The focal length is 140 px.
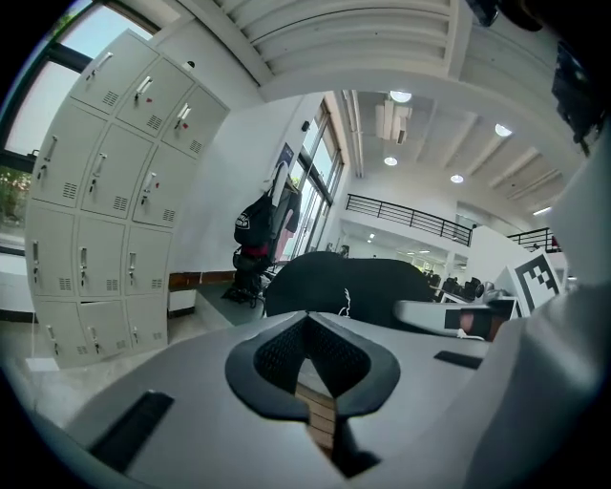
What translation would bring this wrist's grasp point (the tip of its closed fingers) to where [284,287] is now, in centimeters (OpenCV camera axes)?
(-3.8, 0.9, 8.8)

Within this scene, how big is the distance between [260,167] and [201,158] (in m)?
1.087

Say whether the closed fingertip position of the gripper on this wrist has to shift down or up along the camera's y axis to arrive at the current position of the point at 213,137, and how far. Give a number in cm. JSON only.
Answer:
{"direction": "up", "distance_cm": 74.6}

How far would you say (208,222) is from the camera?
133.7 centimetres

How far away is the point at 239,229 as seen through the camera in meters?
1.091

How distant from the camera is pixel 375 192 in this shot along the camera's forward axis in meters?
6.164

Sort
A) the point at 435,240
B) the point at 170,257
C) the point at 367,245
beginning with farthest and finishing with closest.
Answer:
the point at 367,245, the point at 435,240, the point at 170,257

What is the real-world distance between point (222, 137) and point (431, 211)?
7.616m

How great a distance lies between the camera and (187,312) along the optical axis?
46.66 inches

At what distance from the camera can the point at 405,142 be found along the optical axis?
14.825 ft

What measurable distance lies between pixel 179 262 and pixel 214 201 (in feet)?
2.330

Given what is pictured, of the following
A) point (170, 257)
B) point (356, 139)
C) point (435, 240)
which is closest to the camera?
point (170, 257)

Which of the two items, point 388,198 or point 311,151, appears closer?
point 311,151

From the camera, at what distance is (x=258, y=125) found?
4.644 ft

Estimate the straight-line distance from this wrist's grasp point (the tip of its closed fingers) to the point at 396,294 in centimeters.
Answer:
10.9

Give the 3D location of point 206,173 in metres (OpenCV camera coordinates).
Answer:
(-0.938, -0.667, 1.143)

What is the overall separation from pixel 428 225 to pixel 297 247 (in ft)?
19.007

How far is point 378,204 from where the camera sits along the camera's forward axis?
19.998 feet

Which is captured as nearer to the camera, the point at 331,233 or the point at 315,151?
the point at 315,151

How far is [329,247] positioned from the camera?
6154 mm

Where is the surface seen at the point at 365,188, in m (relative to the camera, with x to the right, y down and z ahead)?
(2.880, -2.613, 6.373)

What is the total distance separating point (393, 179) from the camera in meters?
5.831

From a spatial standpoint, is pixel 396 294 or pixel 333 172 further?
pixel 333 172

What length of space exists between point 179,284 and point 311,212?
373.0cm

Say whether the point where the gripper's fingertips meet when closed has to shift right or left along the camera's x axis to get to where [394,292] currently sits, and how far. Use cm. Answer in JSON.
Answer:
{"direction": "right", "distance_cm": 10.0}

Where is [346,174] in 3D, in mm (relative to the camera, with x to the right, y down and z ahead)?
(1711, -2872, 5557)

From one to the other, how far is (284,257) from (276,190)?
258.8 centimetres
